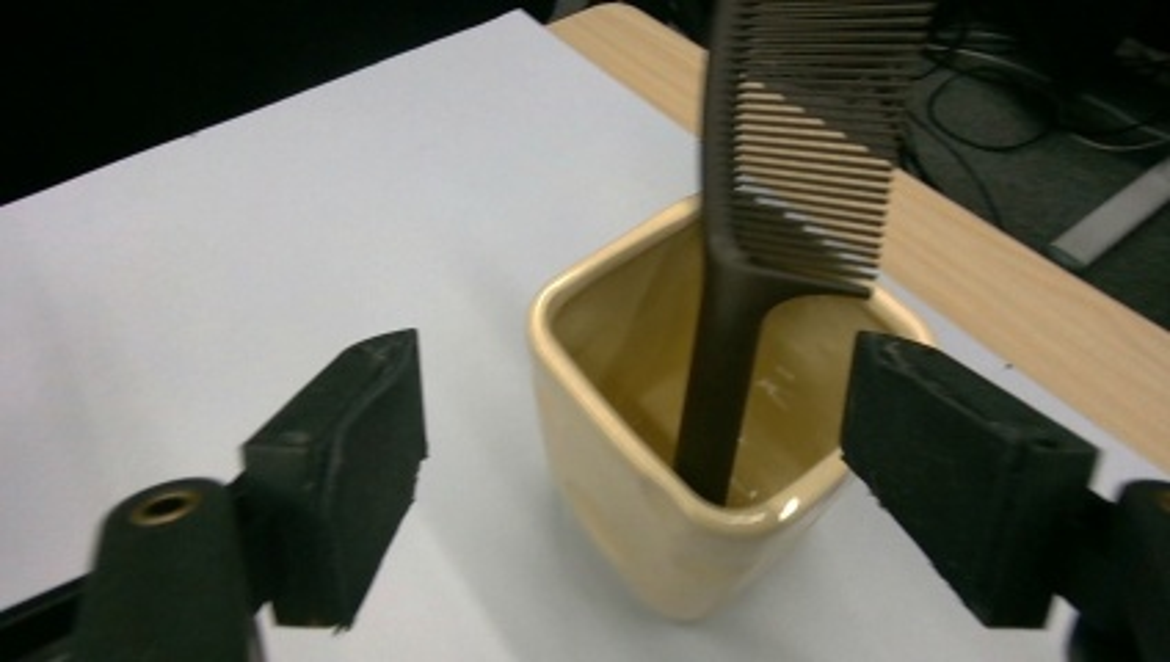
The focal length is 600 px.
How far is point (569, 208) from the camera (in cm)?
32.8
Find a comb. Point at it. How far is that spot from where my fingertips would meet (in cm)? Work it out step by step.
Where the fingertips would meet: pixel (631, 365), depth ≈ 11.2 cm
Comb: pixel (809, 62), depth ≈ 14.2 cm
Ahead = object depth − fingertip depth = 14.2 − 11.2 = 3.0 cm
Right of the fingertips ≈ 4.5 cm
Down from the fingertips ≈ -7.0 cm
Straight-line distance = √(ahead² + right² + down²) = √(3.0² + 4.5² + (-7.0)²) = 8.8 cm
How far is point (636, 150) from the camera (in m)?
0.36
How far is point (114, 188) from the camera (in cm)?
34.7
